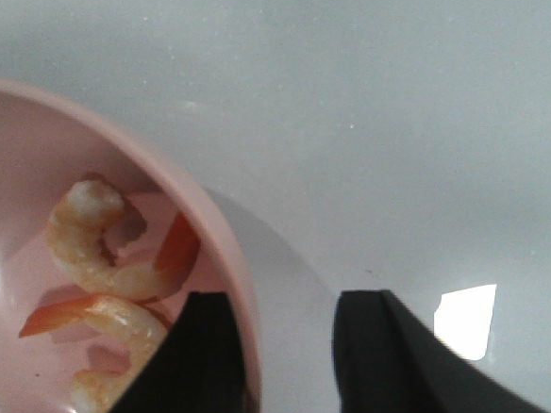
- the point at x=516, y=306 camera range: 14 cm
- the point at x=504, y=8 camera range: 13 cm
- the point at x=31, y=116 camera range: 12 cm
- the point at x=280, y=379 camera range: 16 cm
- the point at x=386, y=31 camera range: 14 cm
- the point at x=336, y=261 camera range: 15 cm
